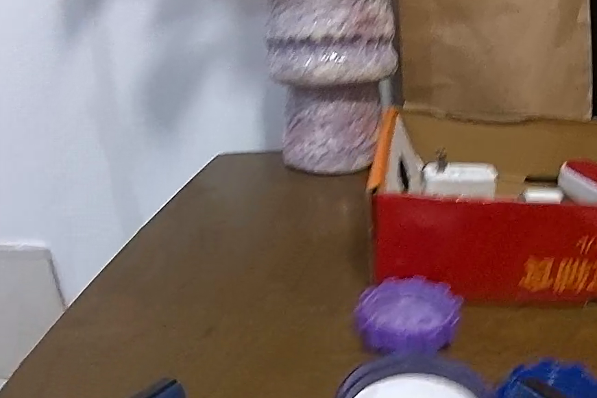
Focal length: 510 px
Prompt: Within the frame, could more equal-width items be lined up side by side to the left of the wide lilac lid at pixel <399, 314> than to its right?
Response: Yes

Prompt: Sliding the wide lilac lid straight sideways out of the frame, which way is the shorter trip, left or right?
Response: Right

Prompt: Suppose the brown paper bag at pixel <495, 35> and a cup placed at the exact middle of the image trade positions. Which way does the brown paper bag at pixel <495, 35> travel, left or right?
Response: Left

